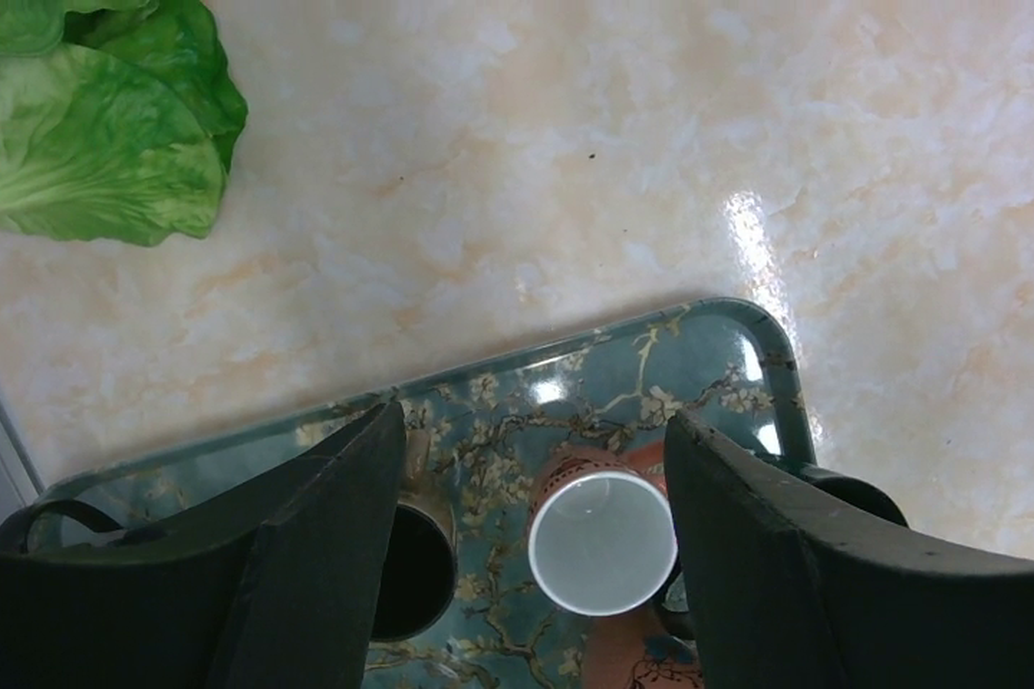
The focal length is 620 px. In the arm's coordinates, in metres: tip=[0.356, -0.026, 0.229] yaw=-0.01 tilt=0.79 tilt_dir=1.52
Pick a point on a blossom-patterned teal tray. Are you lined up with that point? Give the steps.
Blossom-patterned teal tray: at (588, 391)
Going straight down, the gripper lands at: (514, 350)
Offset right in the picture ~ 0.043 m
Offset up in the picture ~ -0.025 m
Picture right, in the arm's axes = (cos(yaw), sin(yaw)) = (cos(-0.01), sin(-0.01)) = (1.000, -0.010)
Picture up, in the arm's axes = (-sin(yaw), cos(yaw)) = (0.010, 1.000)
Move = offset right * picture right + offset up * picture up = 0.043 * (1.000, -0.010) + (-0.025) * (0.010, 1.000) = (0.043, -0.025) m
New position = tip + move = (0.356, -0.026) + (0.043, -0.025) = (0.399, -0.051) m
Distance to move = sqrt(0.043**2 + (-0.025)**2) = 0.050 m
Lined up (within 0.02 m)? 0.050 >= 0.02, so no
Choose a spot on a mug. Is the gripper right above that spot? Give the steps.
Mug: at (601, 527)
Going straight down, the gripper lands at: (514, 350)
Offset right in the picture ~ 0.041 m
Offset up in the picture ~ -0.080 m
Picture right, in the arm's axes = (cos(yaw), sin(yaw)) = (cos(-0.01), sin(-0.01)) = (1.000, -0.010)
Picture up, in the arm's axes = (-sin(yaw), cos(yaw)) = (0.010, 1.000)
Move = offset right * picture right + offset up * picture up = 0.041 * (1.000, -0.010) + (-0.080) * (0.010, 1.000) = (0.040, -0.080) m
New position = tip + move = (0.356, -0.026) + (0.040, -0.080) = (0.396, -0.106) m
Distance to move = sqrt(0.040**2 + (-0.080)**2) = 0.089 m
Lined up (within 0.02 m)? 0.089 >= 0.02, so no
